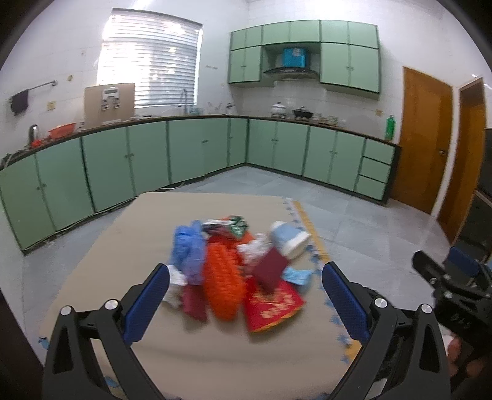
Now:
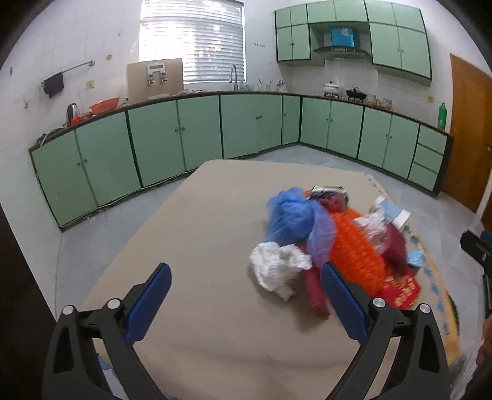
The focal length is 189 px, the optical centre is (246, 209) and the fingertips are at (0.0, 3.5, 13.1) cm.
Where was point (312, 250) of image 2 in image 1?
[187, 272]
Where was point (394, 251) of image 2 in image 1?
[257, 274]
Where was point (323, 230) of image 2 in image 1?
[196, 257]
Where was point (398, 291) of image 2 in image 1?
[267, 306]
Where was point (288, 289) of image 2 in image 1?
[177, 300]
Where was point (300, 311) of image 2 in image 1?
[187, 316]
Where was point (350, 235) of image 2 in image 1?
[218, 261]
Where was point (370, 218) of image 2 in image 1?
[250, 245]
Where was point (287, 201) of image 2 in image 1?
[180, 234]
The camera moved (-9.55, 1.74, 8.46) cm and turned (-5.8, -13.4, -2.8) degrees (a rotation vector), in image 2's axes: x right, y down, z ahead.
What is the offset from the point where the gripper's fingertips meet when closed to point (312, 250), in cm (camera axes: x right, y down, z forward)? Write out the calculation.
Same point in image 1: (187, 272)
Lens distortion: too large to triangulate
Depth ≈ 18.3 cm
Right of the camera ≈ 6.8 cm
Down from the camera ≈ 4.2 cm
From the fingertips = (right, down, depth) - fingertips = (6.8, 4.2, 18.3) - (0.0, 3.5, 13.1) = (6.8, 0.7, 5.2) cm
Would the fingertips close on that exact spot? no
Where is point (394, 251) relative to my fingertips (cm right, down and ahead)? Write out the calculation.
Same point in image 1: (257, 274)
Lens distortion: too large to triangulate
Depth ≈ 15.4 cm
Right of the camera ≈ 16.1 cm
Down from the camera ≈ 4.5 cm
From the fingertips = (right, down, depth) - fingertips = (16.1, 4.5, 15.4) - (0.0, 3.5, 13.1) = (16.1, 1.0, 2.3) cm
Would the fingertips close on that exact spot? no
